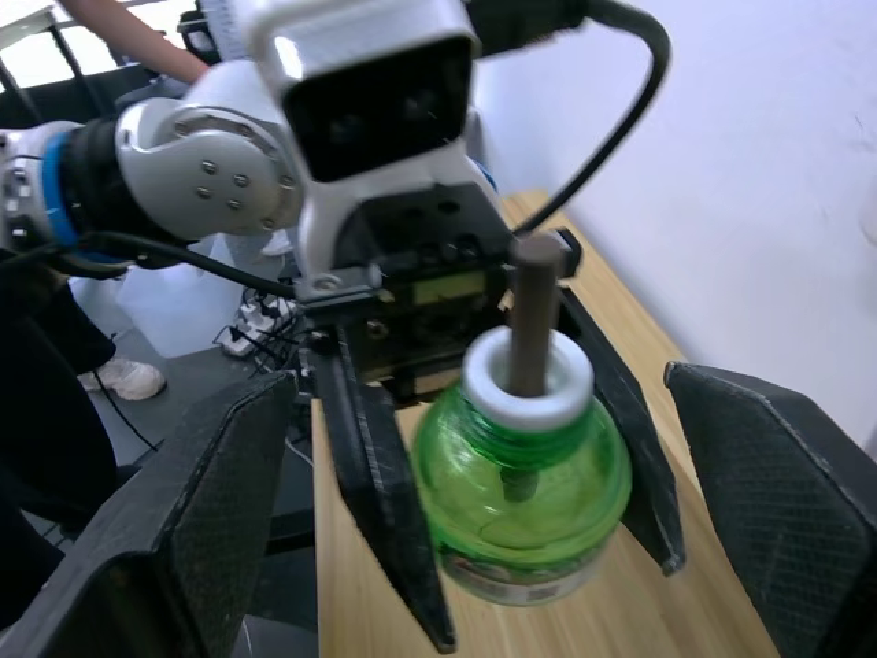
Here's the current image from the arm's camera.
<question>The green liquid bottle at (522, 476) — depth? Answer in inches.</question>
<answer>Approx. 4.0 inches.</answer>
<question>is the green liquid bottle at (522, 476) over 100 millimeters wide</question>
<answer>No.</answer>
